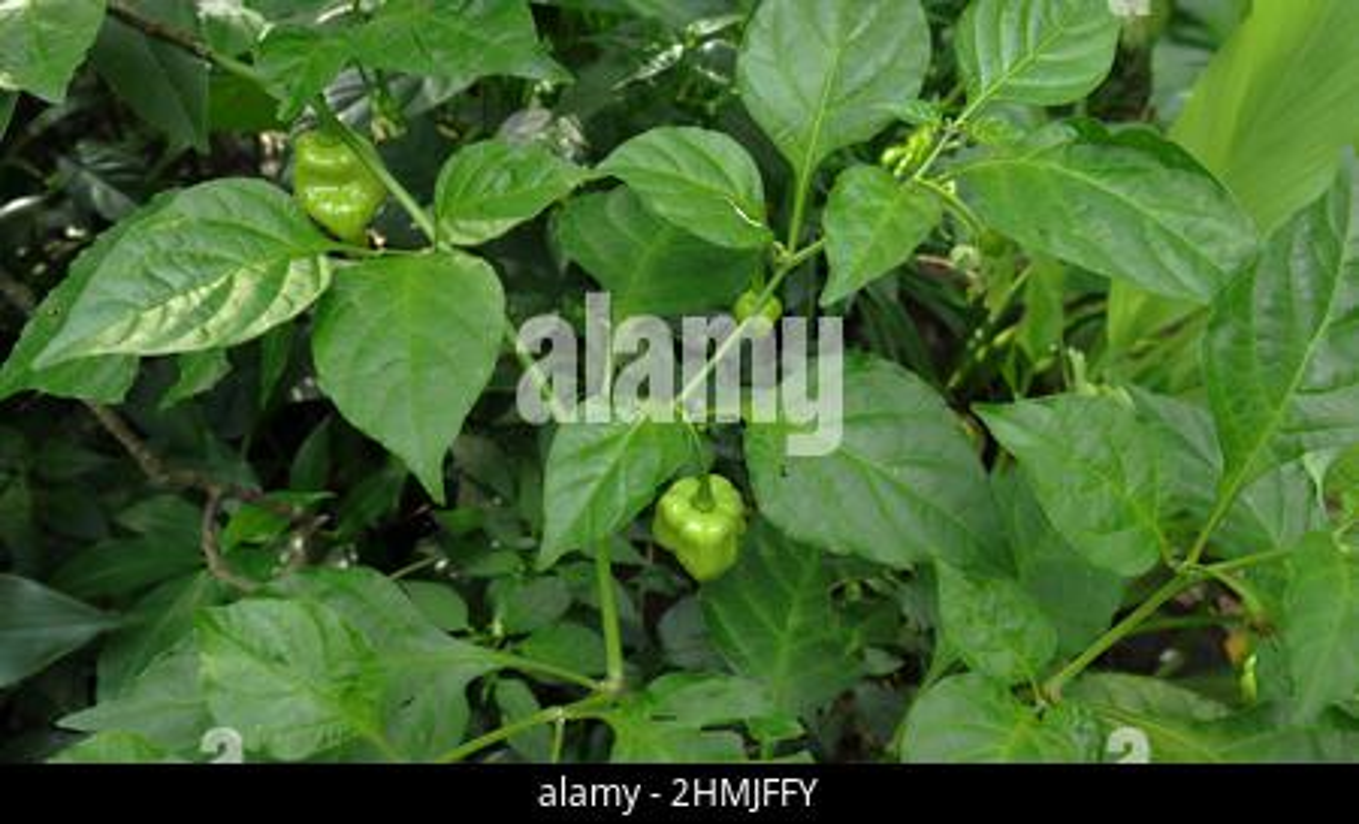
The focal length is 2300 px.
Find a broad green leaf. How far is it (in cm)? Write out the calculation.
Pixel: (197, 276)
Edges: (34, 360), (312, 227)
Size in the image = √((312 − 34)² + (360 − 227)²) = 308 px
Real size ≈ 9.9 cm
Depth = focal length × real size / size in the image = 2300 × 9.9 / 308 = 73.9 cm
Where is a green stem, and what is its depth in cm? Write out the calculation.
Pixel: (526, 725)
Edges: (436, 759), (611, 698)
Size in the image = √((611 − 436)² + (759 − 698)²) = 185 px
Real size ≈ 6.4 cm
Depth = focal length × real size / size in the image = 2300 × 6.4 / 185 = 79.6 cm
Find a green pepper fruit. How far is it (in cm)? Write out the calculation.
Pixel: (336, 185)
Edges: (306, 134), (363, 239)
Size in the image = √((363 − 306)² + (239 − 134)²) = 119 px
Real size ≈ 4.2 cm
Depth = focal length × real size / size in the image = 2300 × 4.2 / 119 = 81.2 cm
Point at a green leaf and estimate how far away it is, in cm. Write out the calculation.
Pixel: (1115, 209)
Edges: (961, 167), (1254, 252)
Size in the image = √((1254 − 961)² + (252 − 167)²) = 305 px
Real size ≈ 10.0 cm
Depth = focal length × real size / size in the image = 2300 × 10.0 / 305 = 75.4 cm
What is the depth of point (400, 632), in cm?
81.4
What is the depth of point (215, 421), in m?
1.07
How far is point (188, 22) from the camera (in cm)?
92.9
